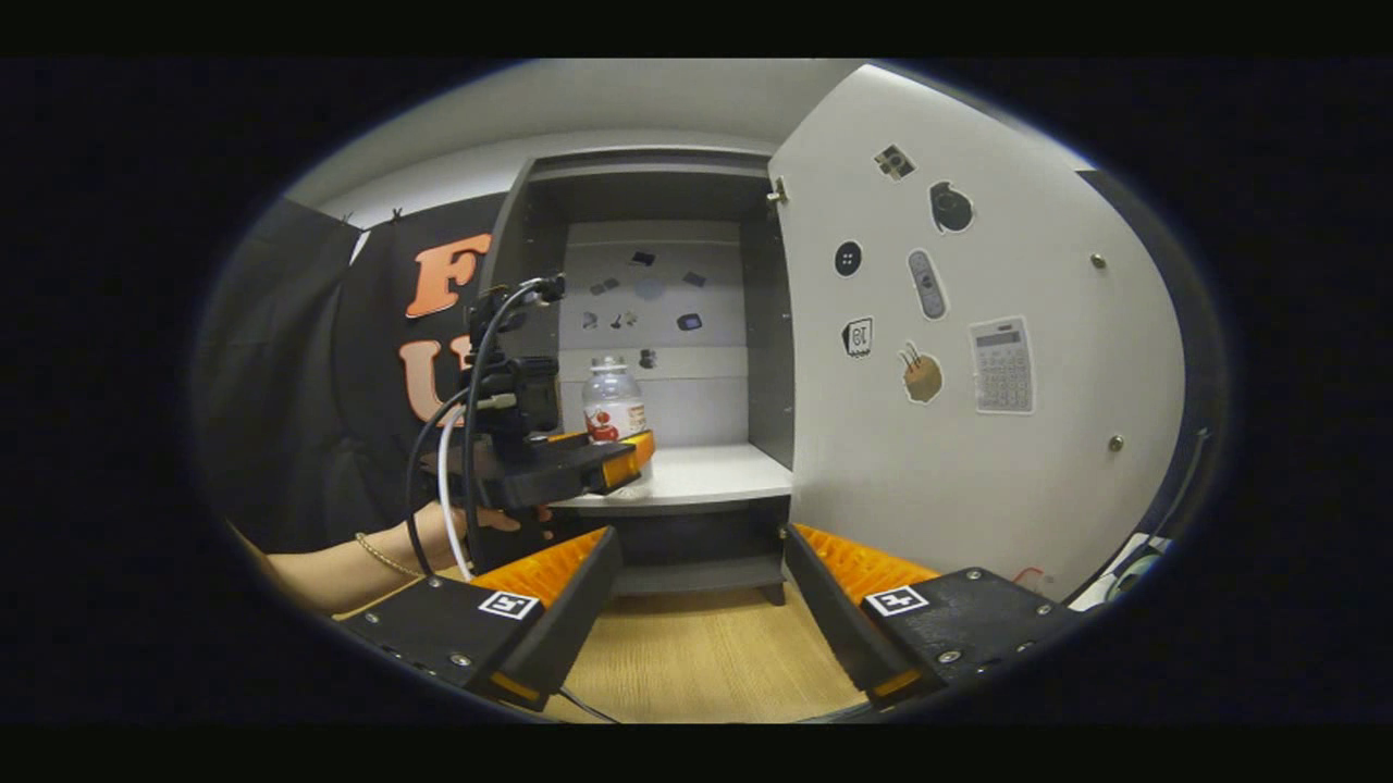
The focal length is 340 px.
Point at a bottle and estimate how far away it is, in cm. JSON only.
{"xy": [616, 420], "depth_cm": 35.3}
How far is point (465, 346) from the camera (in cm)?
80.6
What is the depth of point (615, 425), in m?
0.353
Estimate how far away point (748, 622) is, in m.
0.472
